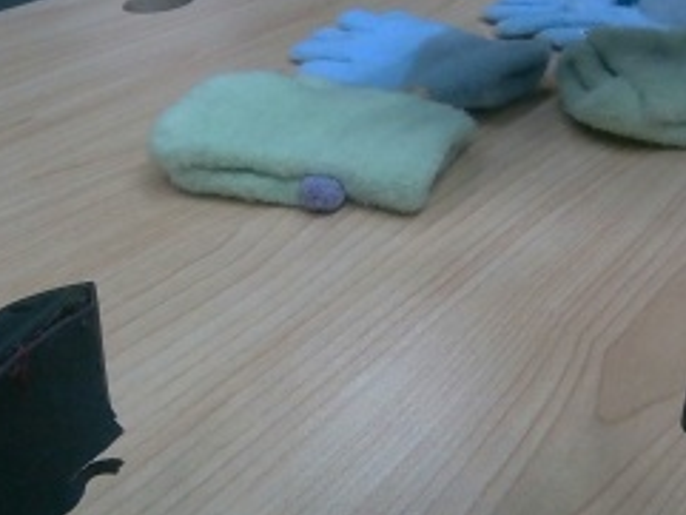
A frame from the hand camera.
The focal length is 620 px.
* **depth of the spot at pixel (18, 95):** 32 centimeters
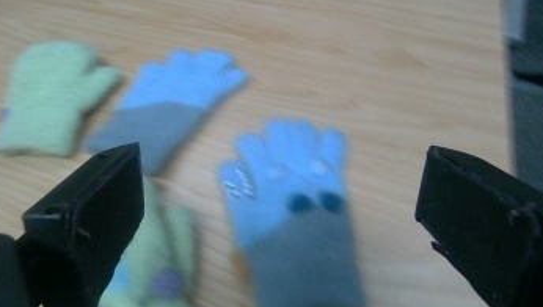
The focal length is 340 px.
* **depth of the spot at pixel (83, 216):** 6 centimeters
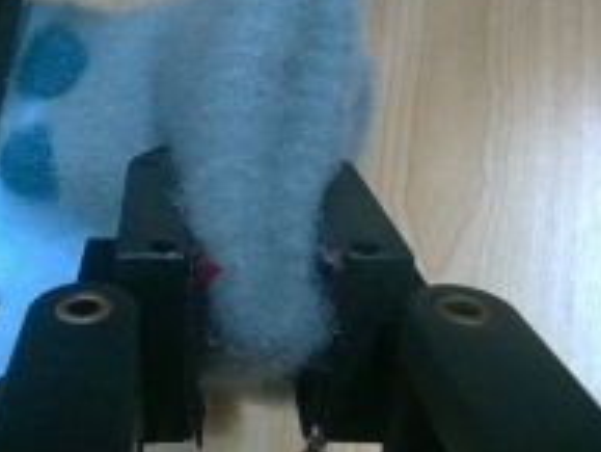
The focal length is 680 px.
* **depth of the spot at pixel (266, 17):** 9 centimeters
